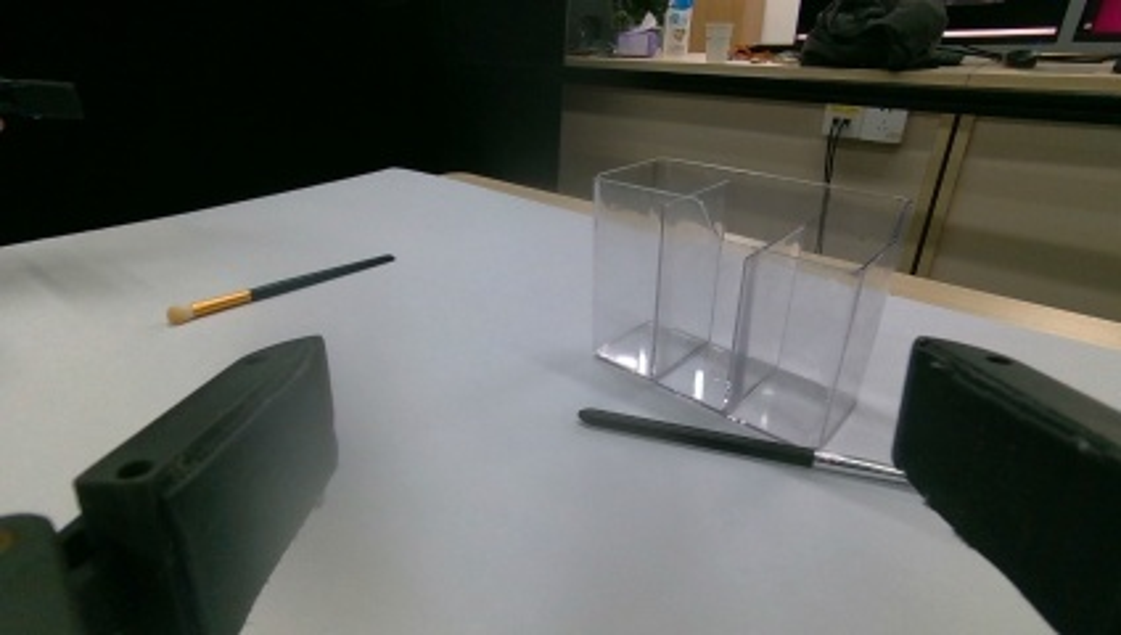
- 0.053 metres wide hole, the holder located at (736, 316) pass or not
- Nope
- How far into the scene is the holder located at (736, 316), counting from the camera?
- Roughly 25 centimetres
